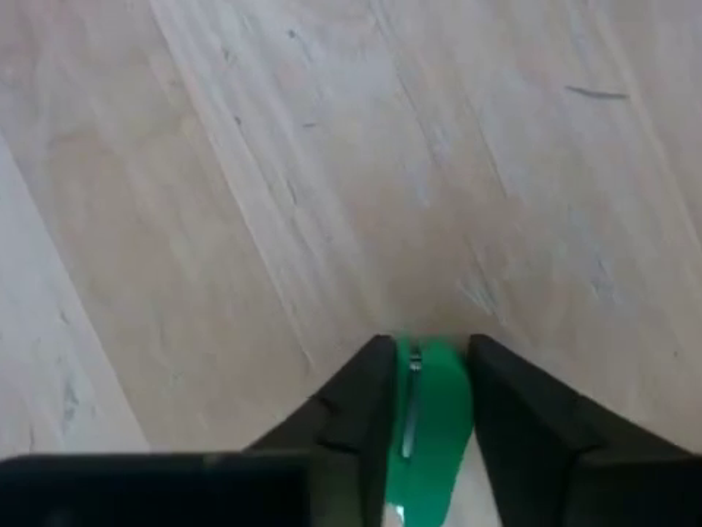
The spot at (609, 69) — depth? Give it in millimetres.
98

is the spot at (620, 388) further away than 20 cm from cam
No

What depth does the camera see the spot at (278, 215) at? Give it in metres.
0.112

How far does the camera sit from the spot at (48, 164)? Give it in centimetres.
12.0

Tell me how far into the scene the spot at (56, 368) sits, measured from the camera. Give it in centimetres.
12.3

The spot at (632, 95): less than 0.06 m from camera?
No

